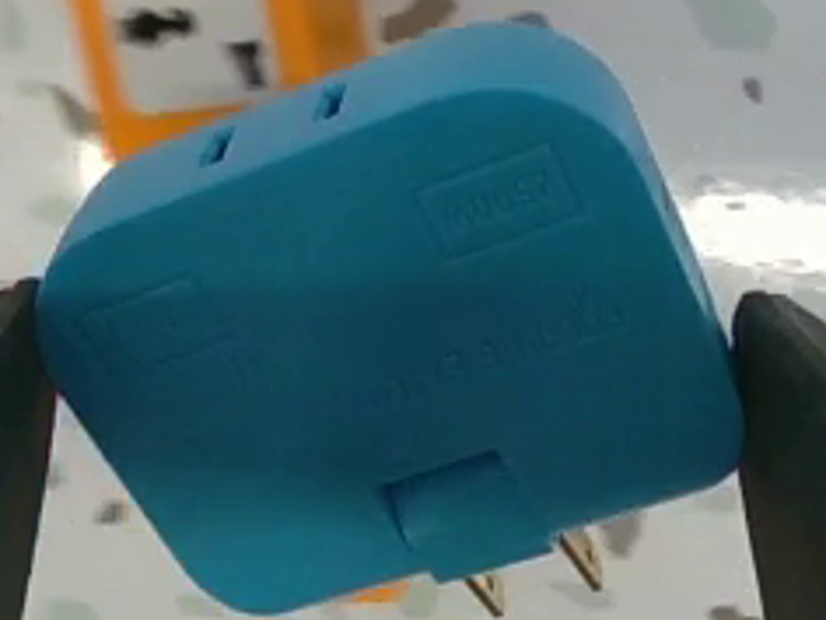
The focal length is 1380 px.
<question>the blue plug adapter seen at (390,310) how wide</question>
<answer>64 millimeters.</answer>
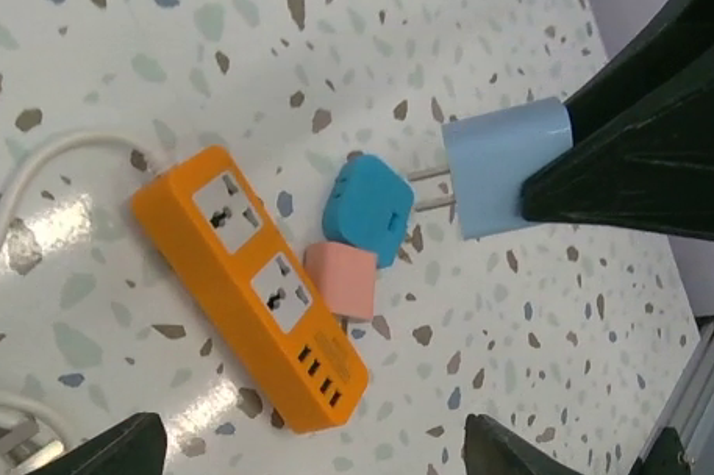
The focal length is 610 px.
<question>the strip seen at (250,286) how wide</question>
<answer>56 millimeters.</answer>
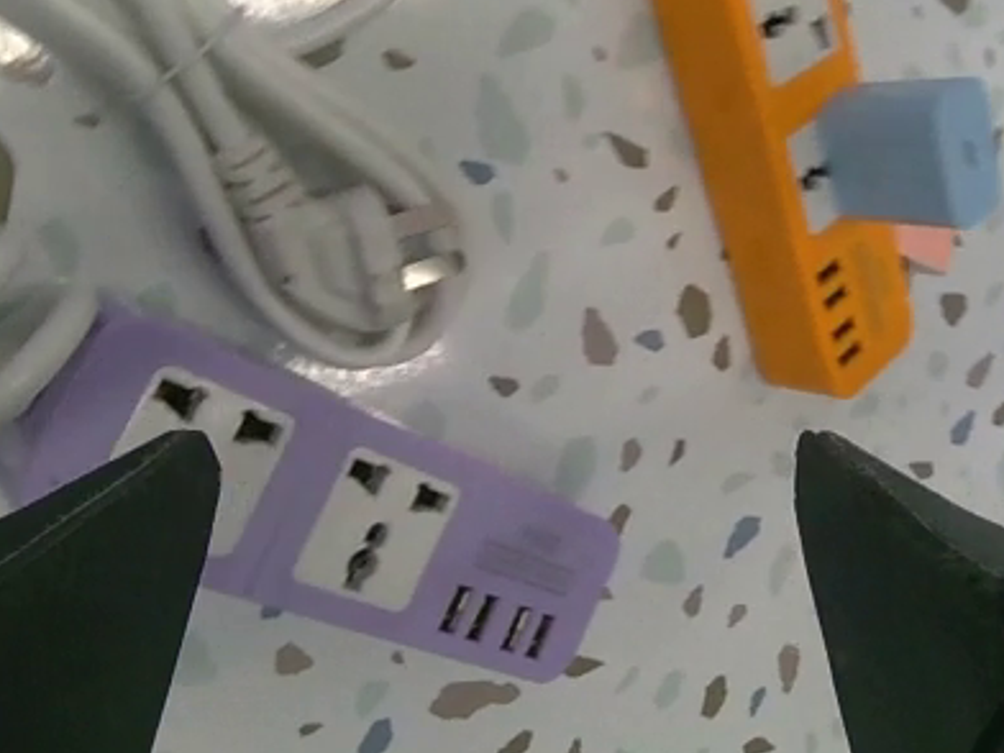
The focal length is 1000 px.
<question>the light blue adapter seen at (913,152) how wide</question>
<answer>51 millimeters.</answer>
